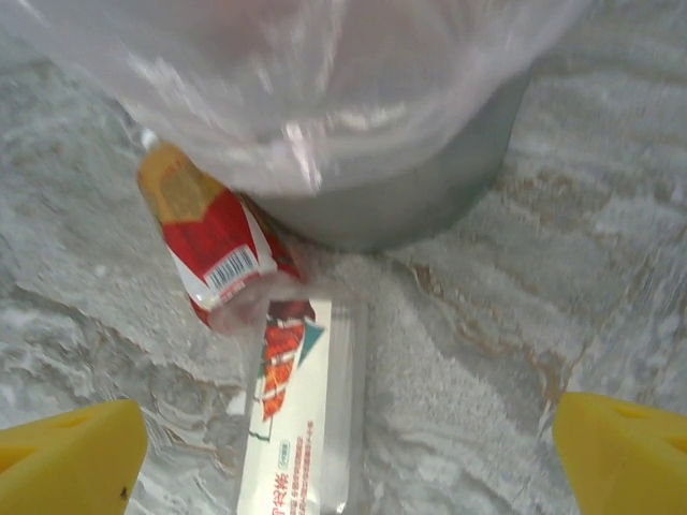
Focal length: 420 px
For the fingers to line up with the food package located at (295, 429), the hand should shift 2.5 centimetres to the left.
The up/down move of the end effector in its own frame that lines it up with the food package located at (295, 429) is 9.3 centimetres down.
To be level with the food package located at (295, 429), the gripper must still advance 8.1 centimetres.
